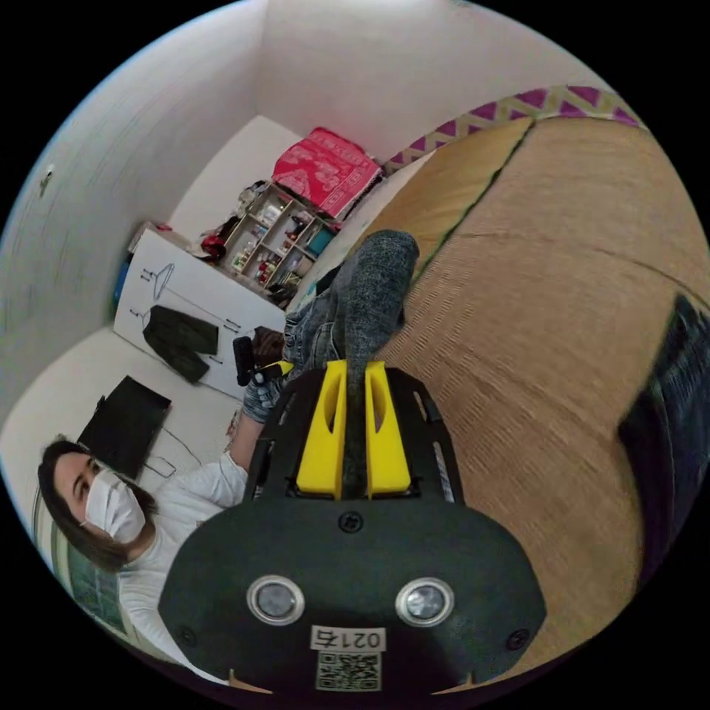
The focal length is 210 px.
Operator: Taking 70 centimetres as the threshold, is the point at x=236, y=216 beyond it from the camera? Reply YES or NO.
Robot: YES
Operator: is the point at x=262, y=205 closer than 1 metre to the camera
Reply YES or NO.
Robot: NO
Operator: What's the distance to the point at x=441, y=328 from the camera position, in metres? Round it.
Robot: roughly 0.38 metres
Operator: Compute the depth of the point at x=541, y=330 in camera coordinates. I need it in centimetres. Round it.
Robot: roughly 23 centimetres
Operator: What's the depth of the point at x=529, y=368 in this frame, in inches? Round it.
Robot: roughly 9 inches
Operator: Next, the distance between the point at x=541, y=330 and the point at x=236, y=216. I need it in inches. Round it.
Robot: roughly 109 inches
